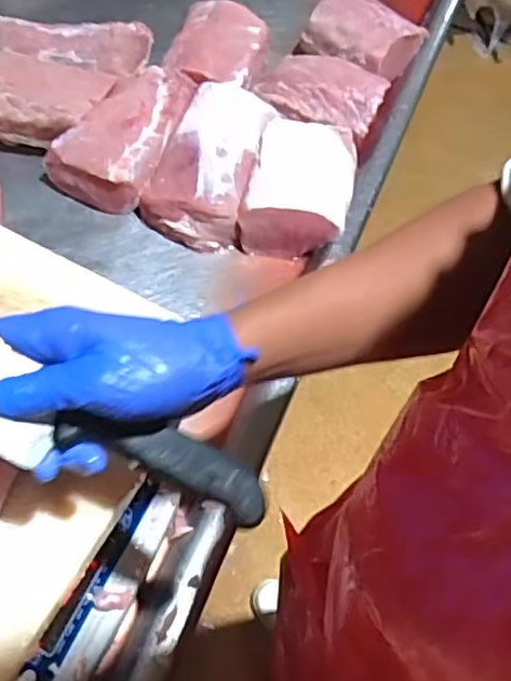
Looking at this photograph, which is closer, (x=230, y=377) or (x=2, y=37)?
(x=230, y=377)

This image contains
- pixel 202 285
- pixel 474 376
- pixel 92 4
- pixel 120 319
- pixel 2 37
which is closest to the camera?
pixel 474 376

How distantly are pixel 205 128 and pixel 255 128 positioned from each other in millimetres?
64

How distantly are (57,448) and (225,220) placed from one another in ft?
1.46

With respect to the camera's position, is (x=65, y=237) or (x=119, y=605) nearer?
(x=119, y=605)

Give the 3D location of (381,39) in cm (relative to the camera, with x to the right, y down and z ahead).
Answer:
(17.2, -41.7, 91.1)

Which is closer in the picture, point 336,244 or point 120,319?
point 120,319

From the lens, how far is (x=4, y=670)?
1.236ft

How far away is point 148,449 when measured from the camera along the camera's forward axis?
374 mm

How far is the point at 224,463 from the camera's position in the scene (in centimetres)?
38.9

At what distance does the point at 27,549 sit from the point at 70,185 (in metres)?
0.48

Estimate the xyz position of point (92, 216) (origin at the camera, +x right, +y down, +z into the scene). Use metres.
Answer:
(-0.196, -0.150, 0.785)

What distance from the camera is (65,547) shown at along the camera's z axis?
0.41m

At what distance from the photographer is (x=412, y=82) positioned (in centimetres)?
93.3

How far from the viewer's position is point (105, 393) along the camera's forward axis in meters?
0.34

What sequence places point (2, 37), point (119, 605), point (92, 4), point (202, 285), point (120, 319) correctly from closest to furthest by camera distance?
point (120, 319)
point (119, 605)
point (202, 285)
point (2, 37)
point (92, 4)

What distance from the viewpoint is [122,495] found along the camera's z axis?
1.420 feet

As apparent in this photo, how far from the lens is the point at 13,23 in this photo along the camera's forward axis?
0.86m

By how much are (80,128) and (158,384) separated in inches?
20.85

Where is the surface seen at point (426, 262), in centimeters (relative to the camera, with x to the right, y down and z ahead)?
(10.0, -4.7, 40.1)

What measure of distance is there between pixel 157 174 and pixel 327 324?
46.1cm

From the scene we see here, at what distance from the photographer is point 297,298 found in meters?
0.39

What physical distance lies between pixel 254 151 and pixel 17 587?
1.821 ft
